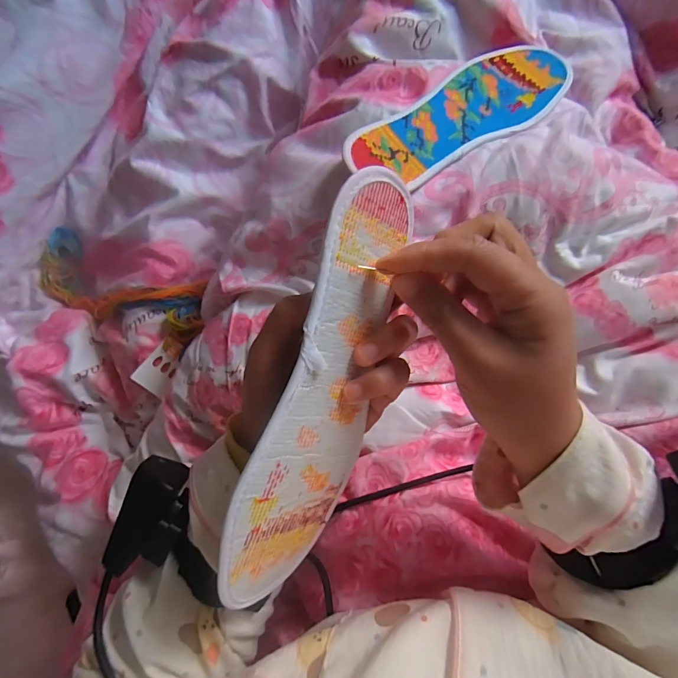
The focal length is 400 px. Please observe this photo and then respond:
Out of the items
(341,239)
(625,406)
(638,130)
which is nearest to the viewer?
(341,239)

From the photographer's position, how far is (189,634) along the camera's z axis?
0.245 meters

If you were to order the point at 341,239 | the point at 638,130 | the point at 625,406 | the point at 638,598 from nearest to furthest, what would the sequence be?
the point at 341,239 → the point at 638,598 → the point at 625,406 → the point at 638,130

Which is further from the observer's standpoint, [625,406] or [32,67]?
[32,67]

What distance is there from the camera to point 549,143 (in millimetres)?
324

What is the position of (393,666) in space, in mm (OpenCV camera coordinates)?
(27, 162, 197)

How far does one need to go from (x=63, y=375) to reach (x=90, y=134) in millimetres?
342

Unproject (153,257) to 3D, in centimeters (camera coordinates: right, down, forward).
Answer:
(-21.8, -9.5, 46.9)

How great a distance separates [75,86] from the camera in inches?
21.23

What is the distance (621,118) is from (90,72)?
66.5 centimetres

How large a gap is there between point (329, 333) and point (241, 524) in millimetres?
105

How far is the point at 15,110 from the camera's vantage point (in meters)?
0.518

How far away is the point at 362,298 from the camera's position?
20.8 cm

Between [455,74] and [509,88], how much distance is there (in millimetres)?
51

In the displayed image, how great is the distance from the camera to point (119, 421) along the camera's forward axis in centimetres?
52.7

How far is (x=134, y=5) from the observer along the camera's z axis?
1.774 feet

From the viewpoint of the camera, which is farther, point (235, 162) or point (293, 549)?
point (235, 162)

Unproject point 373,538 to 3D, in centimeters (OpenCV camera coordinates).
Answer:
(2.5, 14.7, 29.4)

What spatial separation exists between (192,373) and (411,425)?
19.5 centimetres

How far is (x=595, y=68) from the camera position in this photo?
43.2 centimetres

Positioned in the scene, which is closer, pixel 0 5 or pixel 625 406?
pixel 625 406

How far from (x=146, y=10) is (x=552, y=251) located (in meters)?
0.615

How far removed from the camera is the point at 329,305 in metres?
0.192
